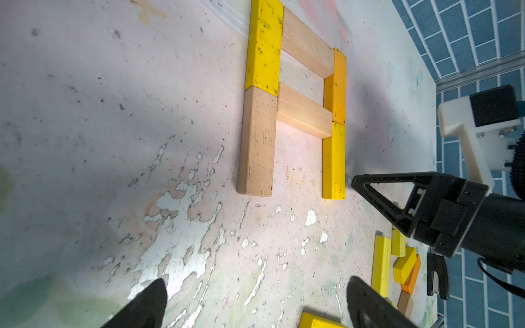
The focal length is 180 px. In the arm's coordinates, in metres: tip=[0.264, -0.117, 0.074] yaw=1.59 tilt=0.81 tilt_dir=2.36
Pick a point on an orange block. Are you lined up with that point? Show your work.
Orange block: at (409, 285)
Where the gripper would land, going straight down: (209, 248)
Gap right in the image ~ 0.417 m
Gap up in the image ~ -0.141 m
Image right, in the arm's axes = (cos(yaw), sin(yaw)) = (cos(1.59), sin(1.59)) = (-0.019, 1.000)
Image up, in the arm's axes = (-sin(yaw), cos(yaw)) = (-1.000, -0.019)
Move = gap right * image right + gap up * image up = 0.417 * (-0.019, 1.000) + (-0.141) * (-1.000, -0.019) = (0.133, 0.420) m
New position = tip + move = (0.264, -0.117) + (0.133, 0.420) = (0.397, 0.303) m
Distance to move = sqrt(0.133**2 + 0.420**2) = 0.441 m
Lined up (within 0.02 m)? 0.441 >= 0.02, so no
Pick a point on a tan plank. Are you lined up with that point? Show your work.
Tan plank: at (299, 112)
Where the gripper would land, going straight down: (209, 248)
Gap right in the image ~ 0.091 m
Gap up in the image ~ 0.118 m
Image right, in the arm's axes = (cos(yaw), sin(yaw)) = (cos(1.59), sin(1.59)) = (-0.019, 1.000)
Image up, in the arm's axes = (-sin(yaw), cos(yaw)) = (-1.000, -0.019)
Move = gap right * image right + gap up * image up = 0.091 * (-0.019, 1.000) + 0.118 * (-1.000, -0.019) = (-0.120, 0.089) m
New position = tip + move = (0.264, -0.117) + (-0.120, 0.089) = (0.144, -0.028) m
Distance to move = sqrt((-0.120)**2 + 0.089**2) = 0.149 m
Lined up (within 0.02 m)? 0.149 >= 0.02, so no
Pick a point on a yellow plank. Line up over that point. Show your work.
Yellow plank: at (336, 81)
Where the gripper would land, going straight down: (209, 248)
Gap right in the image ~ 0.161 m
Gap up in the image ~ 0.172 m
Image right, in the arm's axes = (cos(yaw), sin(yaw)) = (cos(1.59), sin(1.59)) = (-0.019, 1.000)
Image up, in the arm's axes = (-sin(yaw), cos(yaw)) = (-1.000, -0.019)
Move = gap right * image right + gap up * image up = 0.161 * (-0.019, 1.000) + 0.172 * (-1.000, -0.019) = (-0.175, 0.158) m
New position = tip + move = (0.264, -0.117) + (-0.175, 0.158) = (0.089, 0.041) m
Distance to move = sqrt((-0.175)**2 + 0.158**2) = 0.236 m
Already lined up (within 0.02 m)? 0.236 >= 0.02, so no
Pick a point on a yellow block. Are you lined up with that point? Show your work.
Yellow block: at (263, 60)
Where the gripper would land, going straight down: (209, 248)
Gap right in the image ~ 0.043 m
Gap up in the image ~ 0.153 m
Image right, in the arm's axes = (cos(yaw), sin(yaw)) = (cos(1.59), sin(1.59)) = (-0.019, 1.000)
Image up, in the arm's axes = (-sin(yaw), cos(yaw)) = (-1.000, -0.019)
Move = gap right * image right + gap up * image up = 0.043 * (-0.019, 1.000) + 0.153 * (-1.000, -0.019) = (-0.154, 0.040) m
New position = tip + move = (0.264, -0.117) + (-0.154, 0.040) = (0.110, -0.077) m
Distance to move = sqrt((-0.154)**2 + 0.040**2) = 0.159 m
Lined up (within 0.02 m)? 0.159 >= 0.02, so no
